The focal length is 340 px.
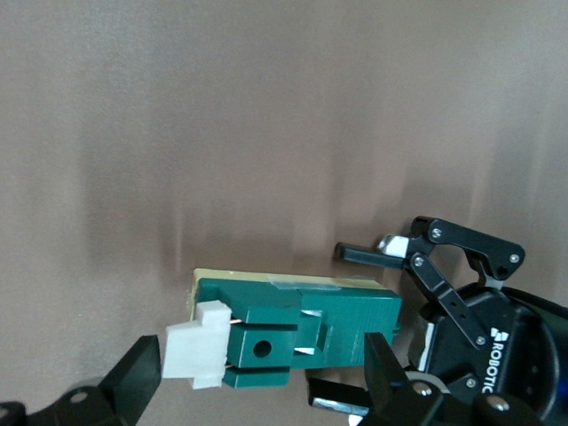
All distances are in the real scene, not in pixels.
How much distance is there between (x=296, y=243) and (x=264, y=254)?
21 mm

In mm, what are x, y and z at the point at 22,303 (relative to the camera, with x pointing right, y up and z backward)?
(-127, -43, -164)

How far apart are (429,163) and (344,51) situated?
0.307ft

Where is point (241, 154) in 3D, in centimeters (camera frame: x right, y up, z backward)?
(-2.4, 3.3, -18.8)

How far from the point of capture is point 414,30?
0.210 m

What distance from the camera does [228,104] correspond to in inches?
7.11

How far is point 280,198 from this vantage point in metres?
0.199

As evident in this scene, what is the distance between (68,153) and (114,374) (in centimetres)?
10.3

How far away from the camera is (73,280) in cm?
17.0

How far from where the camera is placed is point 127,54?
0.161 m

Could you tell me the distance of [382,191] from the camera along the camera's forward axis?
8.76 inches

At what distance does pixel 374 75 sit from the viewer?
0.677 feet

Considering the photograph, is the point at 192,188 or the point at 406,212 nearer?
the point at 192,188

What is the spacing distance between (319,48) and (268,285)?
5.29 inches

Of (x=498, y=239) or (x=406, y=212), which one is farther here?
(x=406, y=212)

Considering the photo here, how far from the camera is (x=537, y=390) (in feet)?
0.599

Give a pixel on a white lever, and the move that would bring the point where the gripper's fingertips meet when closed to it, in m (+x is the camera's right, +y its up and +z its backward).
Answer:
(200, 355), offset (-0.027, -0.002, 0.015)

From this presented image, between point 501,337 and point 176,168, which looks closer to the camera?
point 176,168
